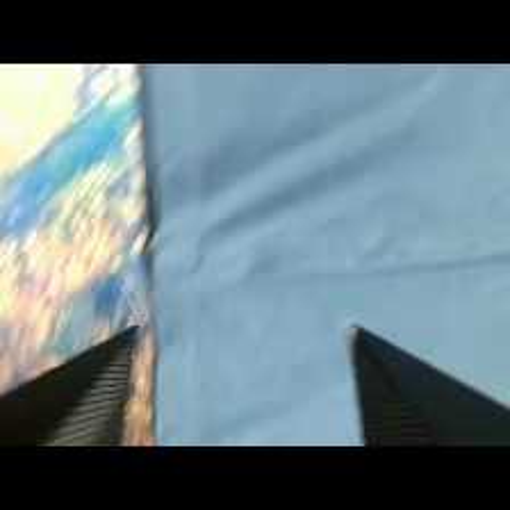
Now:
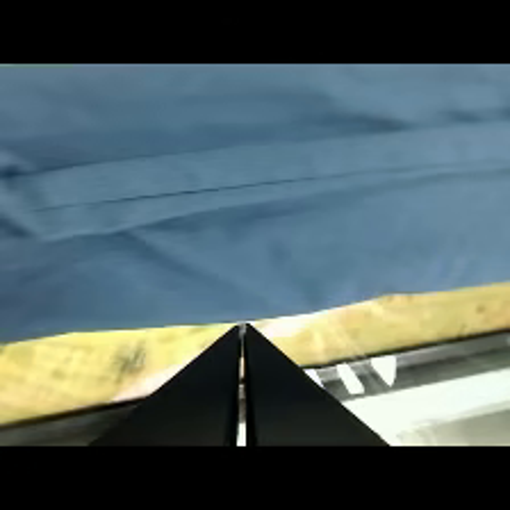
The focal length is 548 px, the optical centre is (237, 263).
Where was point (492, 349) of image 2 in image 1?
out of view
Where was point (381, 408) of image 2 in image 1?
out of view
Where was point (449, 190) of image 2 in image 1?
out of view
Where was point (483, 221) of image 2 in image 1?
out of view
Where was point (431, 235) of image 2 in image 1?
out of view
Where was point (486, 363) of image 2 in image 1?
out of view
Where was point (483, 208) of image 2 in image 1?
out of view
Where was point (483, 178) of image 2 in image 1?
out of view
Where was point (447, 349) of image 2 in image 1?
out of view
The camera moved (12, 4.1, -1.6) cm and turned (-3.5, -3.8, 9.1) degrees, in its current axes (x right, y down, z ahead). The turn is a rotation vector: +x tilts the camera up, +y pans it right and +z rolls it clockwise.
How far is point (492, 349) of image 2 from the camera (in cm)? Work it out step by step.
Same point in image 1: out of view, so can't triangulate
Depth ≈ 44.8 cm
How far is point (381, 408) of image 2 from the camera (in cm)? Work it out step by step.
Same point in image 1: out of view, so can't triangulate
Depth ≈ 43.4 cm
